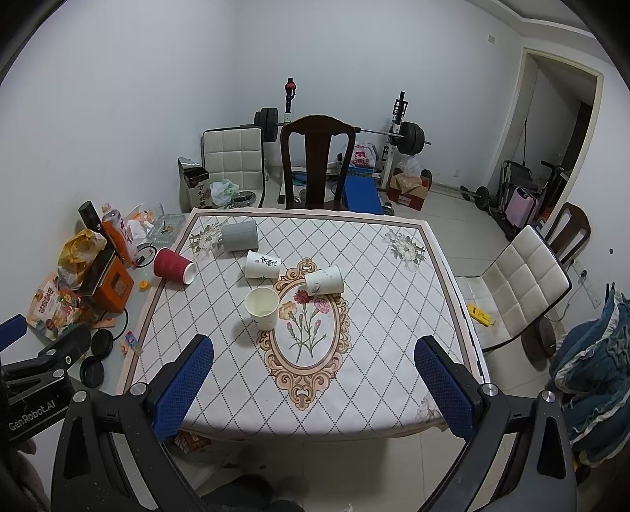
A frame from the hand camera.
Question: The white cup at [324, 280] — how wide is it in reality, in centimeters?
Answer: 6.6 centimeters, roughly.

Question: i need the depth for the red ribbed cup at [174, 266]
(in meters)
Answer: Roughly 0.580 meters from the viewpoint.

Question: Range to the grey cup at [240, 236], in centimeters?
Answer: It's 67.2 centimeters away.

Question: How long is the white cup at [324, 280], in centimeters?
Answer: About 9.5 centimeters, I think.

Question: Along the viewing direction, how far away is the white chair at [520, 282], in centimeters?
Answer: It's roughly 85.1 centimeters from the lens.

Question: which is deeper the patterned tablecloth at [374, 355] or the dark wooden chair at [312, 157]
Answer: the dark wooden chair

